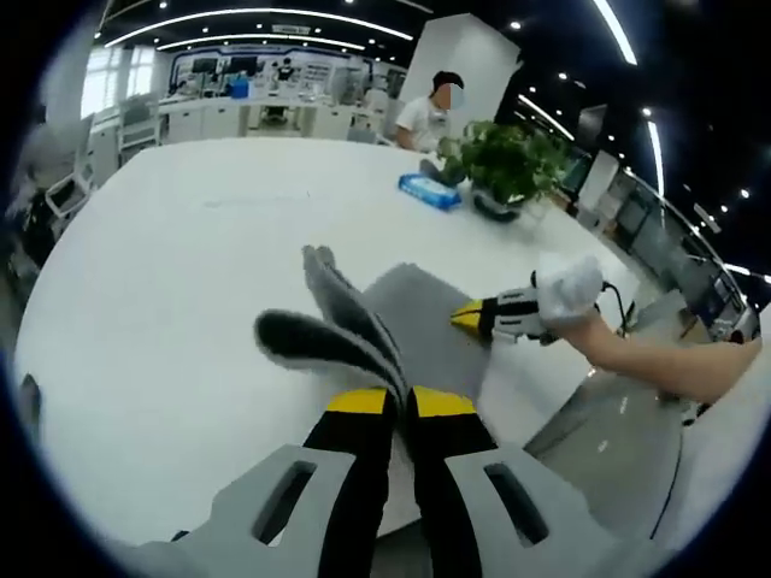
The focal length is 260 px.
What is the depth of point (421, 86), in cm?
303.6
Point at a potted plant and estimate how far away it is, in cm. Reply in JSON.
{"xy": [512, 165], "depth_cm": 60.9}
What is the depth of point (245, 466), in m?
0.148
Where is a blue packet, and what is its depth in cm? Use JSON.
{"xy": [437, 195], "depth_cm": 65.9}
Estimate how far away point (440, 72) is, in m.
1.435
